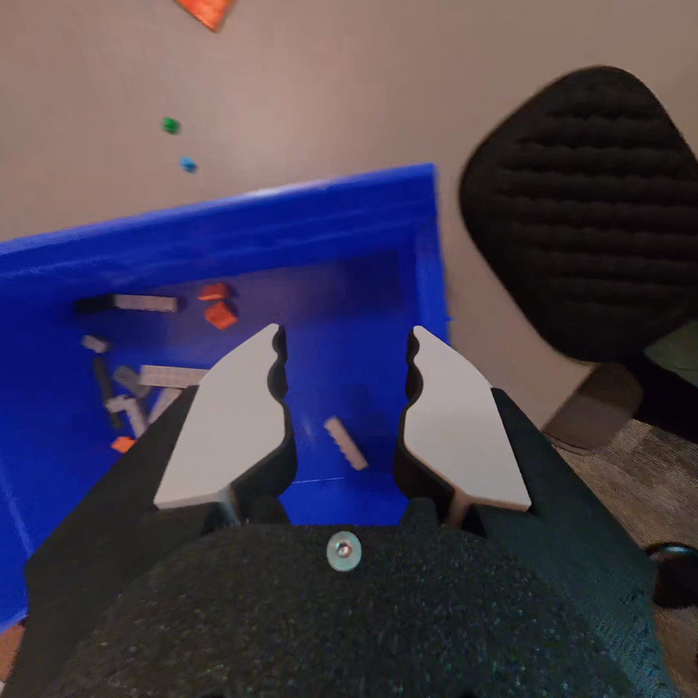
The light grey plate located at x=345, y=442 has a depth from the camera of 23.8 centimetres.
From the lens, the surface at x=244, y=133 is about 21.6 centimetres away.
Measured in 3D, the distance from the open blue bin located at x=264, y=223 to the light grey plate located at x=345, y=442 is 17.2 centimetres.
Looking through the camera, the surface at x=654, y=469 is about 94.4 centimetres away.
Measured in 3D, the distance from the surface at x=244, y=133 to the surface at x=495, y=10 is 18.6 centimetres.
